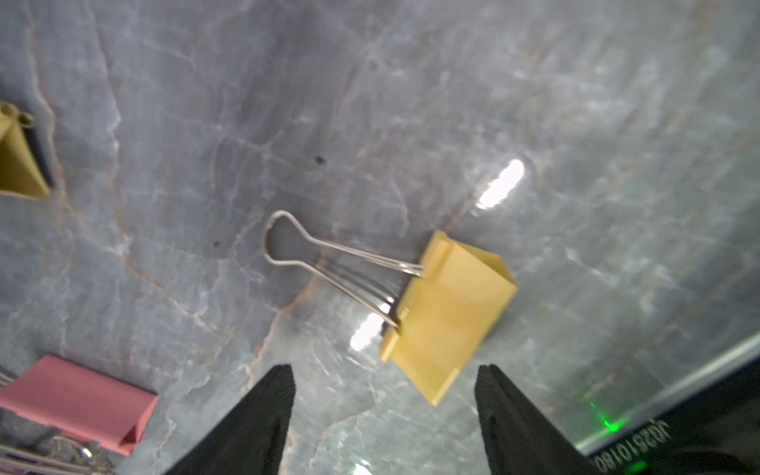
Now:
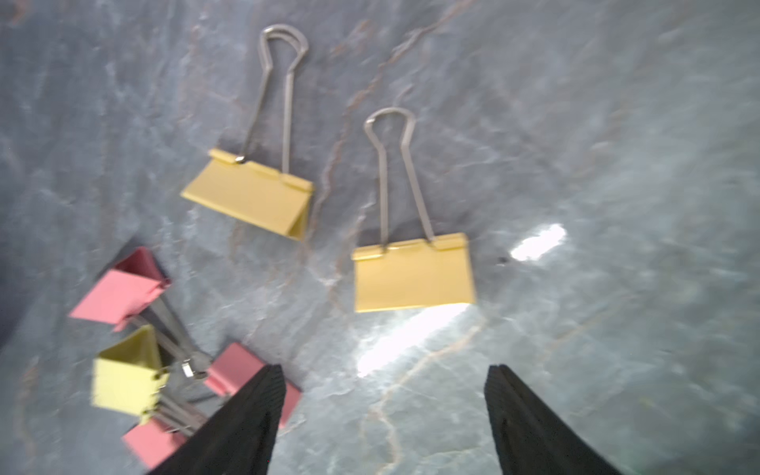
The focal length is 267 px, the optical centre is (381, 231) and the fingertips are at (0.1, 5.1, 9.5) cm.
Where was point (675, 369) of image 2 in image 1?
[569, 256]
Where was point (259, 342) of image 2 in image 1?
[78, 349]
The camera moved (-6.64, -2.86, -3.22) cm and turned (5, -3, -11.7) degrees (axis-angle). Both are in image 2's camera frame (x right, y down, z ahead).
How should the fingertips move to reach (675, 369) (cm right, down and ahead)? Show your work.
Same point in image 1: (569, 256)
Lens distortion: small
Without the rotation = (569, 256) rotated by (-5, 3, 11.7) degrees = (582, 323)
Parallax in x = 582 - 675 = -93 px
Pixels from centre = 582 - 381 = 201 px
Depth = (focal length * move right - pixels from centre * move ahead) / parallax = (267 * (-6.64) - 201 * (-3.22)) / (-93) = (-1772.88 - (-647.22)) / (-93) = -1125.66 / (-93) = 12.1 cm
Right of the camera: about 13.3 cm
Down from the camera: about 5.9 cm
Offset = (right, down, depth) - fingertips = (13.3, 5.9, 12.1) - (0.1, 5.1, 9.5) = (13.2, 0.8, 2.6) cm
Is that point where the fingertips would close? no
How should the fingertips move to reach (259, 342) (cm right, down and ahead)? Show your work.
Same point in image 1: (78, 349)
Lens distortion: small
Without the rotation = (78, 349) rotated by (-5, 3, 11.7) degrees = (80, 308)
Parallax in x = 80 - 259 = -179 px
Pixels from centre = 80 - 381 = -301 px
Depth = (focal length * move right - pixels from centre * move ahead) / parallax = (267 * (-6.64) - (-301) * (-3.22)) / (-179) = (-1772.88 - 969.22) / (-179) = -2742.1 / (-179) = 15.3 cm
Right of the camera: about -7.1 cm
Down from the camera: about 6.0 cm
Offset = (right, down, depth) - fingertips = (-7.1, 6.0, 15.3) - (0.1, 5.1, 9.5) = (-7.2, 0.9, 5.8) cm
Is that point where the fingertips would close? no
